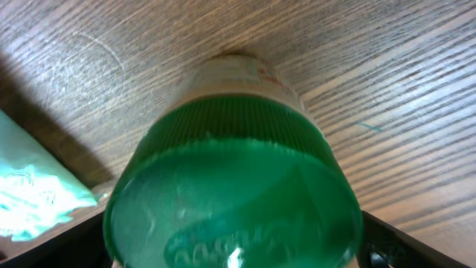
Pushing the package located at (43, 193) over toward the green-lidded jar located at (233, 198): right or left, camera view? Right.
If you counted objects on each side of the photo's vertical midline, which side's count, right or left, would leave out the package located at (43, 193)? Right.
